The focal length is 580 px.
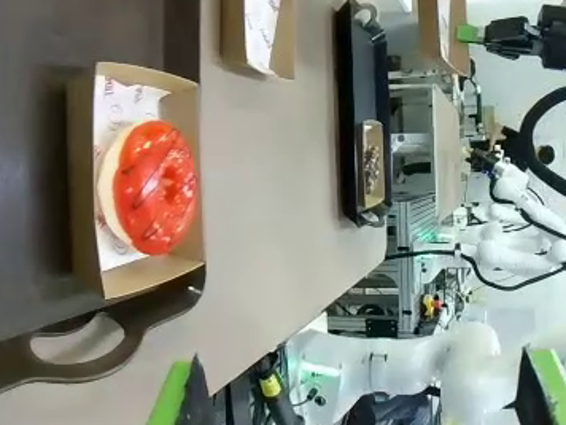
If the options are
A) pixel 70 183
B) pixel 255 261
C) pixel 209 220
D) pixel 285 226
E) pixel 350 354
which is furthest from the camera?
pixel 350 354

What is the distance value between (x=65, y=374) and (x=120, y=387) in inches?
3.64

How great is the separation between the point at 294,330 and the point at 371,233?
1.388ft

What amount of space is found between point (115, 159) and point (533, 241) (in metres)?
2.54

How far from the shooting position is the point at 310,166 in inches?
31.22

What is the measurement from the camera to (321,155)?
84.2 cm

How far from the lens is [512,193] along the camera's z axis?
8.463ft

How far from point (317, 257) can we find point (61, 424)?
20.38 inches

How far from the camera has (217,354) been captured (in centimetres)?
54.1

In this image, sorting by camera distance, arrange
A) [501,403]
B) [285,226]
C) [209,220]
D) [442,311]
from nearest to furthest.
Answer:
1. [209,220]
2. [285,226]
3. [501,403]
4. [442,311]

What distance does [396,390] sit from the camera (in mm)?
1075

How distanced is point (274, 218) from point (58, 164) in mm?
355

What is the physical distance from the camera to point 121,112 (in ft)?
1.27

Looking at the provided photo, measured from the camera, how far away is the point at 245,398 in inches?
35.46

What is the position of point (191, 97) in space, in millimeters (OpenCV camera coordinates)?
(-74, -90, 447)

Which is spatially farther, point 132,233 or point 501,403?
point 501,403

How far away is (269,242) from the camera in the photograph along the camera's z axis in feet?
2.18

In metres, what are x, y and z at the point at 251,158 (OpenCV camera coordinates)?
(-0.034, -0.058, 0.625)

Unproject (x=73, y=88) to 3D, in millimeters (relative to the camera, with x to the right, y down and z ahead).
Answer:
(-131, -74, 337)

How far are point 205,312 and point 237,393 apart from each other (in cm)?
39.2

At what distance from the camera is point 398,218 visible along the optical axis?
2.55 meters

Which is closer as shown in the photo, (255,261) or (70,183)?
(70,183)

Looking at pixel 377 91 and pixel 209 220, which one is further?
pixel 377 91
